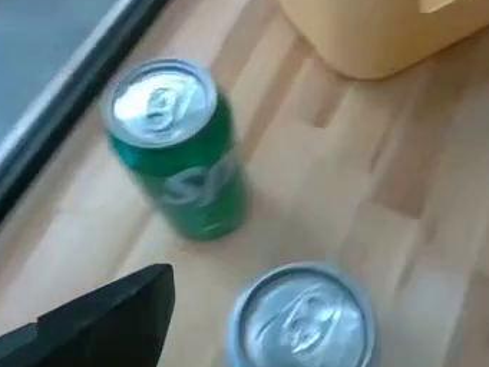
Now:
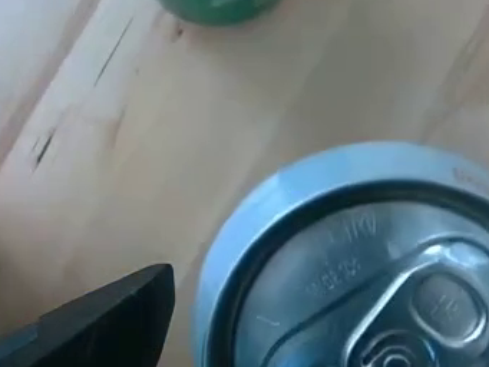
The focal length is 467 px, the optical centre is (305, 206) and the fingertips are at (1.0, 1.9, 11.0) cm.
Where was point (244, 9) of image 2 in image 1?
[222, 230]
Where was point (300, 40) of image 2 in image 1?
[255, 243]
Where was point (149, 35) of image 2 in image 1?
[170, 249]
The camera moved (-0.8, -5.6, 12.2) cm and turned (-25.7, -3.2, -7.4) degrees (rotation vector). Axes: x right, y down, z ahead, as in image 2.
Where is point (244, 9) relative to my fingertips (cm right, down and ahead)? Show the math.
In image 1: (222, 230)
Lens distortion: small, but the parallax is too slight for a reliable depth
Depth ≈ 16.9 cm
Right of the camera = (x - centre x) × depth / focal length = (244 - 305) × 16.9 / 467 = -2.2 cm
Down from the camera = (y - centre y) × depth / focal length = (9 - 206) × 16.9 / 467 = -7.1 cm
Offset = (right, down, depth) - fingertips = (-2.2, -7.1, 16.9) - (1.0, 1.9, 11.0) = (-3.2, -9.0, 5.9) cm
Between the fingers? no
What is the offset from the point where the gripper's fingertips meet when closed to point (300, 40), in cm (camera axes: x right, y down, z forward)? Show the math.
In image 1: (255, 243)
Lens distortion: small, but the parallax is too slight for a reliable depth
Depth ≈ 18.4 cm
Right of the camera = (x - centre x) × depth / focal length = (300 - 305) × 18.4 / 467 = -0.2 cm
Down from the camera = (y - centre y) × depth / focal length = (40 - 206) × 18.4 / 467 = -6.5 cm
Offset = (right, down, depth) - fingertips = (-0.2, -6.5, 18.4) - (1.0, 1.9, 11.0) = (-1.2, -8.4, 7.4) cm
Between the fingers? no
